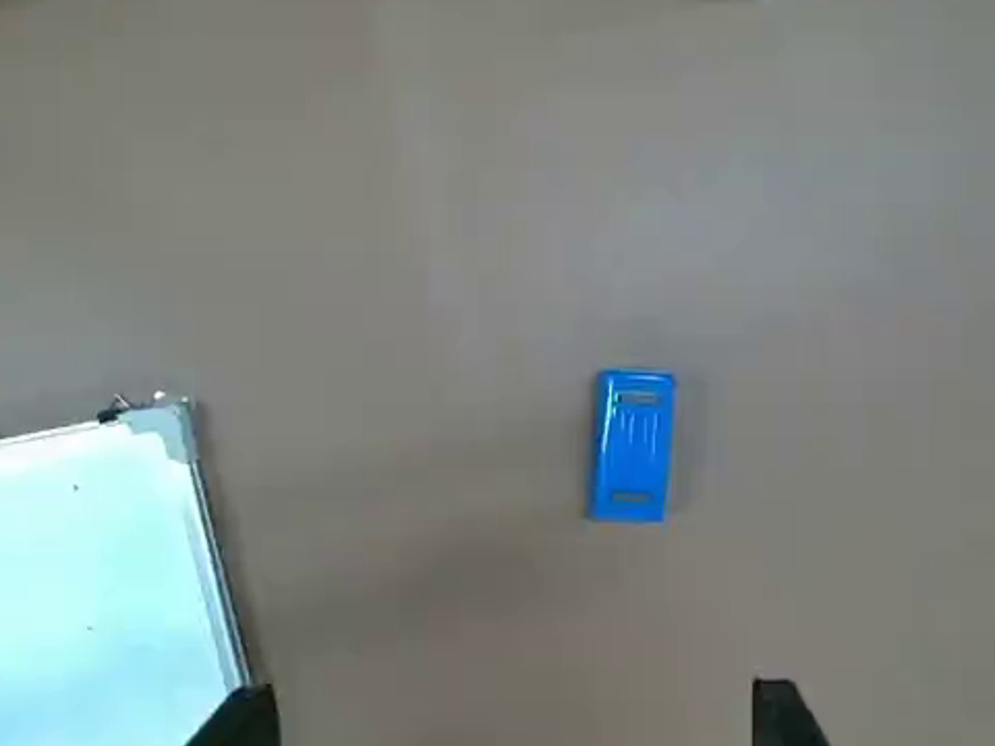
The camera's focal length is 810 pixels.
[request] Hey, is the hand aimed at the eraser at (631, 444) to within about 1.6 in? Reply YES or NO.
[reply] NO
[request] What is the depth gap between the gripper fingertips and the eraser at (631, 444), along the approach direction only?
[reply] About 41.3 cm along the axis.
